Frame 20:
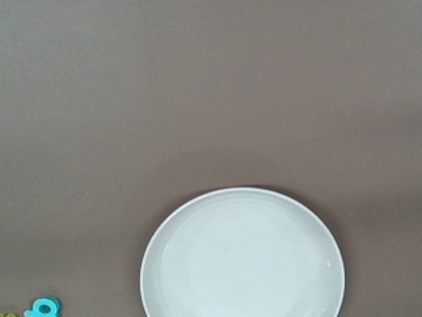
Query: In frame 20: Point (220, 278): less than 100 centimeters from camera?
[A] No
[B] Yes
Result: B
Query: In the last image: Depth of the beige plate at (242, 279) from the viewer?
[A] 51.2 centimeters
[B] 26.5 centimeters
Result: A
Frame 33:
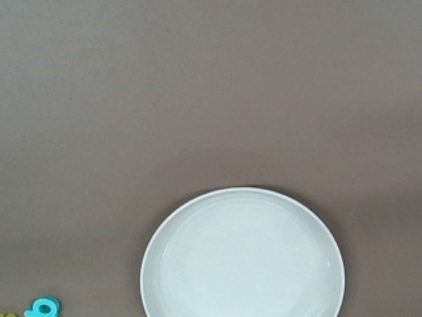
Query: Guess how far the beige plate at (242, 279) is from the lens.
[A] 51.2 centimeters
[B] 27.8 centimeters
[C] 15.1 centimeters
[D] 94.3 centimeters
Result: A
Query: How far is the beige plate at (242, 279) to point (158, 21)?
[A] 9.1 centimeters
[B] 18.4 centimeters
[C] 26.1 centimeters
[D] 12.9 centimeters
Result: C
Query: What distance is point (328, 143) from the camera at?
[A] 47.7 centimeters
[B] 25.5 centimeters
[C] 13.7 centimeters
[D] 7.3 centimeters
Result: A
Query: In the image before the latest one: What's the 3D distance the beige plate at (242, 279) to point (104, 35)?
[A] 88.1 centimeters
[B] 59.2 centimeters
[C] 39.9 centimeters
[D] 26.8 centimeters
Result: D
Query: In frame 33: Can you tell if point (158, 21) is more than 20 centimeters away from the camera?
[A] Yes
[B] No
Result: A
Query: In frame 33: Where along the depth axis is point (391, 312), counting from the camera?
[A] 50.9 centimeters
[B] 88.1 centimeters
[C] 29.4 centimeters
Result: A
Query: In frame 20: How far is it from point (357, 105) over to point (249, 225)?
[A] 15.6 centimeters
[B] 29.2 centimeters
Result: A
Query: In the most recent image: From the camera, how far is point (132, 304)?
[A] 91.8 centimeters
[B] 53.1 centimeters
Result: B
